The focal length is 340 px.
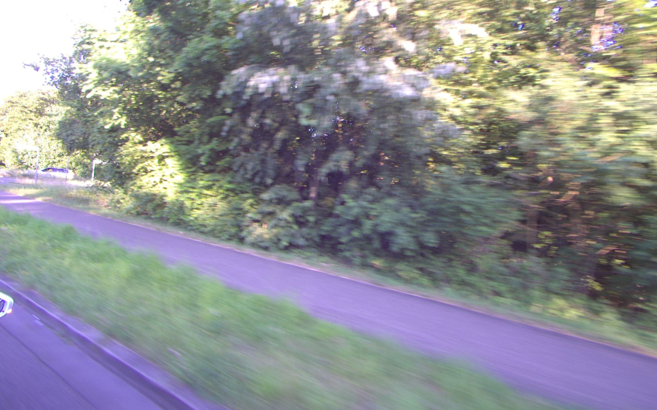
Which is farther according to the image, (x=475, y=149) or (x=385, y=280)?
(x=475, y=149)

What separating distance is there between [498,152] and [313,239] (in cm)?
541

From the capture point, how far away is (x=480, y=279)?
6583 millimetres

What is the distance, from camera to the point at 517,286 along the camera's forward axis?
6.28 meters

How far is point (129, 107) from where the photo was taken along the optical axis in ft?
36.3

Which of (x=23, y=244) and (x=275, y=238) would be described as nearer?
(x=23, y=244)

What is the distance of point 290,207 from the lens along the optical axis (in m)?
8.96

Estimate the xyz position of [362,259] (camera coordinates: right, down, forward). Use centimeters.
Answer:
(79, 104, 809)

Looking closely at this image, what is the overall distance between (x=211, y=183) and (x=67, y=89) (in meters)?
12.7

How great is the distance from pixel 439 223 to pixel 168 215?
30.2 feet

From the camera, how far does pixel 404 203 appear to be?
8.12m

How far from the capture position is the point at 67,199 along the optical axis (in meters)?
16.4

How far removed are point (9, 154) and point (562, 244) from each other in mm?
72354

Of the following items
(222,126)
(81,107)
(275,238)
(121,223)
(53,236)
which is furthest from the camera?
(81,107)

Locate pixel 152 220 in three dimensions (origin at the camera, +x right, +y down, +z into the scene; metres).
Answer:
(-6.50, 0.24, 12.38)

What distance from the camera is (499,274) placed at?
262 inches

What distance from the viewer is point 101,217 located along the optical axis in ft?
37.9

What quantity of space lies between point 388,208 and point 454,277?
192 centimetres

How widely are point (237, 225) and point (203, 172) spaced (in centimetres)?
225

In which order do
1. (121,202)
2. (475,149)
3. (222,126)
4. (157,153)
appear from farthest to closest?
(121,202)
(157,153)
(222,126)
(475,149)

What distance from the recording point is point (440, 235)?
8060 mm

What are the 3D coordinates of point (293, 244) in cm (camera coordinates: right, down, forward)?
(-96, 76, 887)

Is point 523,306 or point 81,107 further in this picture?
point 81,107
